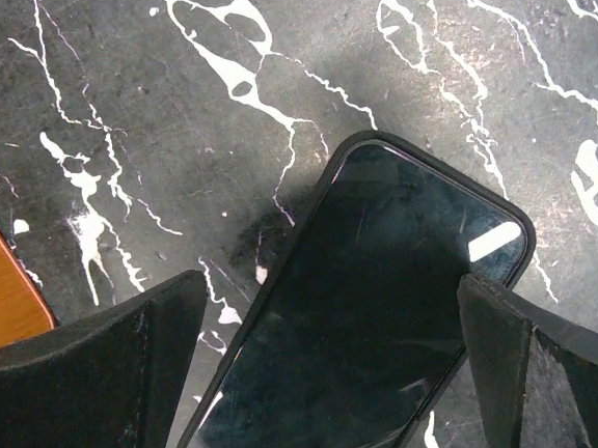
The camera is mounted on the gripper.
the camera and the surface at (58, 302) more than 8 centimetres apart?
Yes.
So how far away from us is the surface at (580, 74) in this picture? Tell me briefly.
Approximately 13.8 centimetres.
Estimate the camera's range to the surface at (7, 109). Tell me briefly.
It's 16.9 centimetres away.
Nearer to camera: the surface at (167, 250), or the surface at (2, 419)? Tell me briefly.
Looks like the surface at (2, 419).
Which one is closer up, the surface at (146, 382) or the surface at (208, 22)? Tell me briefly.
It's the surface at (146, 382).
